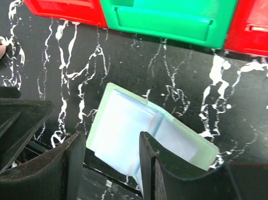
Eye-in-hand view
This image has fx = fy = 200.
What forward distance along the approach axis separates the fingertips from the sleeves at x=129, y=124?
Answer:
68 mm
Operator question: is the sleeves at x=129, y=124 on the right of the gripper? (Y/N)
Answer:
Y
